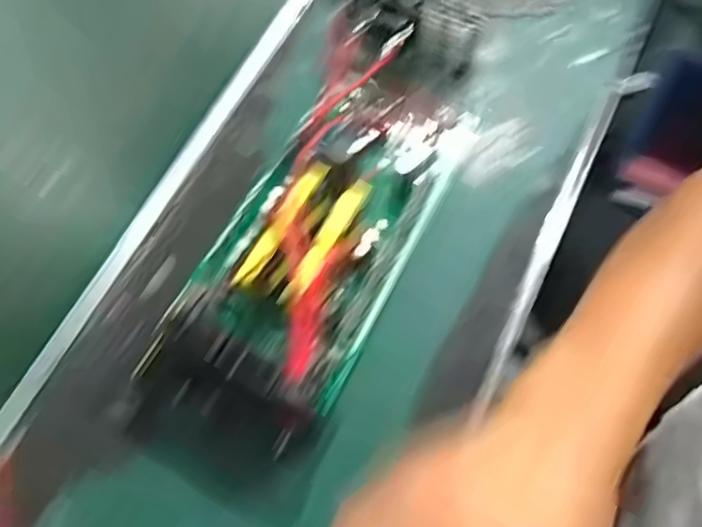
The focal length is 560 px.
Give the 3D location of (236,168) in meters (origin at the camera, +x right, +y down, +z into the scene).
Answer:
(-0.092, -0.077, 0.446)

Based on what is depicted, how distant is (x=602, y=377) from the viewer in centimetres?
28.5

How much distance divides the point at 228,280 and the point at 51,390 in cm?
14.3

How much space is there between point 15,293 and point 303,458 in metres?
0.646

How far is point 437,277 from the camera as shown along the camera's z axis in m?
0.419

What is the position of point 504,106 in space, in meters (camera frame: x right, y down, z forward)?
(0.122, -0.126, 0.454)

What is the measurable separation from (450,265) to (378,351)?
84 millimetres

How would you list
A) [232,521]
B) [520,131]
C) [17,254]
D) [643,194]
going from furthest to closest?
[643,194] > [17,254] > [520,131] > [232,521]

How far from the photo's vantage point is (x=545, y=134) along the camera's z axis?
0.449 meters

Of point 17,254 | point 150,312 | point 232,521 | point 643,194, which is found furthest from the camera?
point 643,194

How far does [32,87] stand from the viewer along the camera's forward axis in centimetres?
74.4

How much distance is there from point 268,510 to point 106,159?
63.9 centimetres

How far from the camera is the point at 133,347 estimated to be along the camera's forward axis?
1.254ft

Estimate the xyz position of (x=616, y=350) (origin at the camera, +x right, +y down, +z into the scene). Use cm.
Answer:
(13.5, 4.4, 29.3)

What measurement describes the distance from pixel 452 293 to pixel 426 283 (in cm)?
2.1

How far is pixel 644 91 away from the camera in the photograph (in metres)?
1.133

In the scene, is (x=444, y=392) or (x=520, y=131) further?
(x=520, y=131)

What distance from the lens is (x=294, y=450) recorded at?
364mm

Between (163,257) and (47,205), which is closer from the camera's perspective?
(163,257)

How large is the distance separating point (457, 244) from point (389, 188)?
65 mm

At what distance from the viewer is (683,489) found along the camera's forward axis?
1.254ft

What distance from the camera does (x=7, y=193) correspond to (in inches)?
30.84
